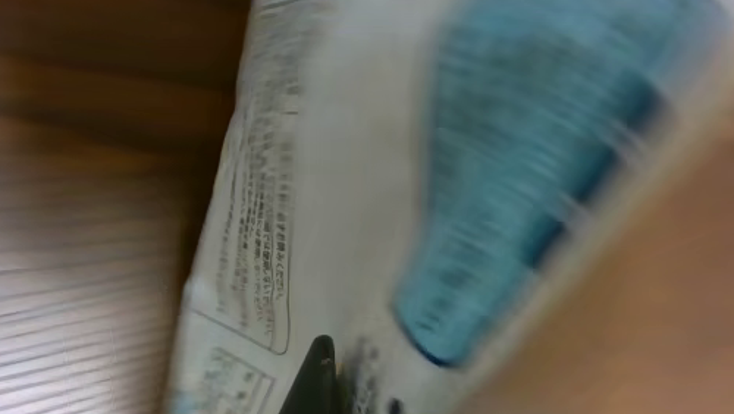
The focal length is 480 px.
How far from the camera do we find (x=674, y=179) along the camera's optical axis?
1.072 feet

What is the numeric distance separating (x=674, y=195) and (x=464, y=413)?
0.215 metres

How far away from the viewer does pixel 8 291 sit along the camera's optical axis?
0.396 ft

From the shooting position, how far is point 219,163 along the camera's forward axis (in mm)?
150

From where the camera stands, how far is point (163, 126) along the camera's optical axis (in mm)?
138

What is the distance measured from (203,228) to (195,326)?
3.1 cm

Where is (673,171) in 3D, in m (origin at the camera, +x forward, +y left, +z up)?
(0.323, -0.201, 0.024)

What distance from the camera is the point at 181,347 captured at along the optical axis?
0.491 feet

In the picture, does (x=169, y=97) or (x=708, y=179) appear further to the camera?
(x=708, y=179)

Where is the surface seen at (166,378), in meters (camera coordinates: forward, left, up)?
(0.149, 0.064, -0.055)

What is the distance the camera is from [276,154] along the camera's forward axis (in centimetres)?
14.8

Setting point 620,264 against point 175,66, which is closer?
point 175,66

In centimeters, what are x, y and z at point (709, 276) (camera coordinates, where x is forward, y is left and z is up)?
(38.3, -26.6, -5.4)

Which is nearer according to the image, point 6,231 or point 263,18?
point 6,231

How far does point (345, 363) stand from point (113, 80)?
0.104 m

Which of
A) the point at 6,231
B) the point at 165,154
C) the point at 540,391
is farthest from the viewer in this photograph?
the point at 540,391

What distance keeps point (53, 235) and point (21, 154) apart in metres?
0.023

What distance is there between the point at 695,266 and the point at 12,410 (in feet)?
1.376

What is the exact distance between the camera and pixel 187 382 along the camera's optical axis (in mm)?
149

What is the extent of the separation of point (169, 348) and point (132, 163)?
60 mm

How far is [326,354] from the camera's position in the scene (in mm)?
83

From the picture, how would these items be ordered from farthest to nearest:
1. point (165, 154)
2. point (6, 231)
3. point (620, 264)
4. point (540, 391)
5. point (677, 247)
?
point (677, 247) → point (620, 264) → point (540, 391) → point (165, 154) → point (6, 231)

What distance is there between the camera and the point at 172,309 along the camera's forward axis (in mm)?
147
